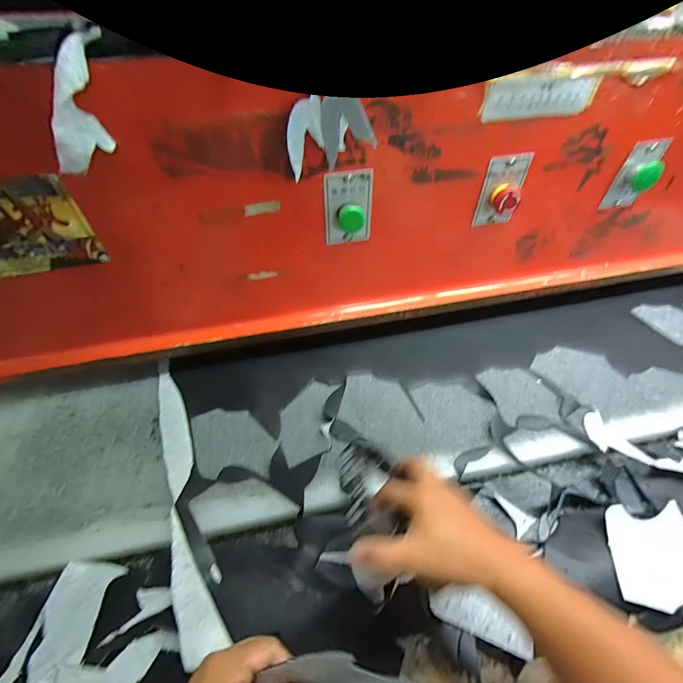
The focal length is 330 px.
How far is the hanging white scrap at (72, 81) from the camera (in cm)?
26.8
